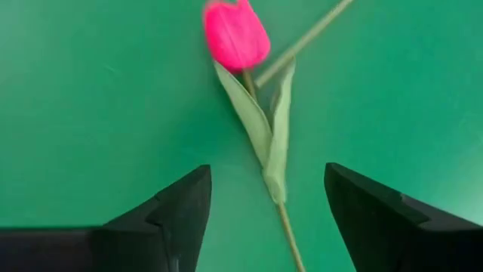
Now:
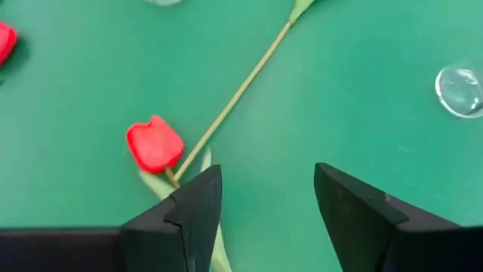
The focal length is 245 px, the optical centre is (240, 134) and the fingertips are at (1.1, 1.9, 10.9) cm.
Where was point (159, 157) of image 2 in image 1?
[242, 53]
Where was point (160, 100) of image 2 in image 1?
out of view
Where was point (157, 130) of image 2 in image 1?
[244, 16]
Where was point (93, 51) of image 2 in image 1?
out of view
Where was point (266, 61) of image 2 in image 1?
out of view
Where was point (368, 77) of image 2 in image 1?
out of view
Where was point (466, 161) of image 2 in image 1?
out of view
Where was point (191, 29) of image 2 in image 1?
out of view
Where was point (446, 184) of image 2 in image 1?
out of view
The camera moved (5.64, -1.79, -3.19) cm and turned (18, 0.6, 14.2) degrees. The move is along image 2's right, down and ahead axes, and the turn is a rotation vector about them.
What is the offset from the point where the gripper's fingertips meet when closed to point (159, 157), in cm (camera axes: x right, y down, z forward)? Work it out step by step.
In image 1: (242, 53)
Lens distortion: small
Without the rotation = (242, 53) rotated by (-18, -0.6, -14.2) degrees = (230, 134)
Parallax in x = 230 - 159 = 71 px
Pixels from centre = 230 - 240 = -10 px
Depth = (focal length · move right - pixels from centre · move ahead) / parallax = (245 · 5.64 - (-10) · (-3.19)) / 71 = (1381.8 - 31.9) / 71 = 1349.9 / 71 = 19.0 cm
Right of the camera = (x - centre x) · depth / focal length = (159 - 240) · 19.0 / 245 = -6.3 cm
Down from the camera = (y - centre y) · depth / focal length = (157 - 134) · 19.0 / 245 = 1.8 cm
From the fingertips = (right, down, depth) - fingertips = (-6.3, 1.8, 19.0) - (1.1, 1.9, 10.9) = (-7.4, -0.1, 8.1) cm
Between the fingers? no
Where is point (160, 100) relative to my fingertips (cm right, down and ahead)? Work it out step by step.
In image 1: out of view, so can't triangulate
Depth by eye ≈ 22.6 cm
Right of the camera = (x - centre x) · depth / focal length = (160 - 240) · 22.6 / 245 = -7.4 cm
Down from the camera = (y - centre y) · depth / focal length = (100 - 134) · 22.6 / 245 = -3.1 cm
From the fingertips = (right, down, depth) - fingertips = (-7.4, -3.1, 22.6) - (1.1, 1.9, 10.9) = (-8.5, -5.0, 11.7) cm
Between the fingers? no
